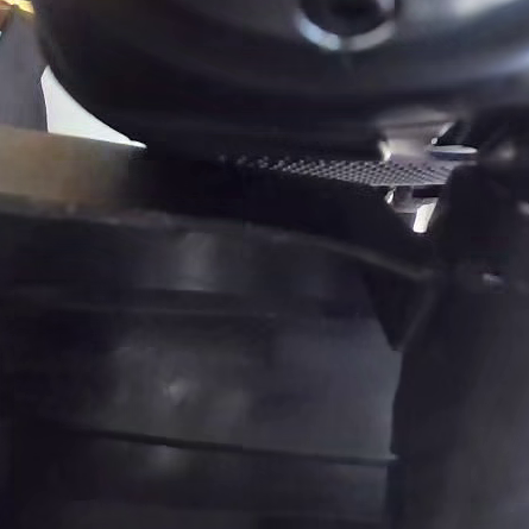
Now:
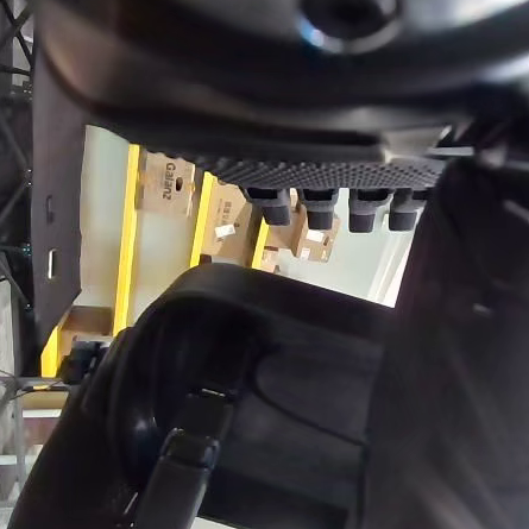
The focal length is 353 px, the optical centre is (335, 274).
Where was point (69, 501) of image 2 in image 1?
out of view
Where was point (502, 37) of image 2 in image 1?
on the gripper
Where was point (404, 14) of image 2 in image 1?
on the gripper
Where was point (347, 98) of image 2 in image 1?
on the gripper
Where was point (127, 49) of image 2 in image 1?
on the gripper
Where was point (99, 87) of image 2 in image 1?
on the gripper
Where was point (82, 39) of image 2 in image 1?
on the gripper
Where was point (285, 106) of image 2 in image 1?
on the gripper
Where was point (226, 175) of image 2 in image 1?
on the gripper
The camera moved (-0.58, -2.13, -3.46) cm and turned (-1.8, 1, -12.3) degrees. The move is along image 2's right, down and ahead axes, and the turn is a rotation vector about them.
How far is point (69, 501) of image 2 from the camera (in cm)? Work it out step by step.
Same point in image 1: out of view, so can't triangulate
Estimated depth ≈ 12.7 cm
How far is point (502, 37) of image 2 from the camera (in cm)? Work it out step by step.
Same point in image 1: it moves with the camera, so can't triangulate
Estimated depth ≈ 4.2 cm
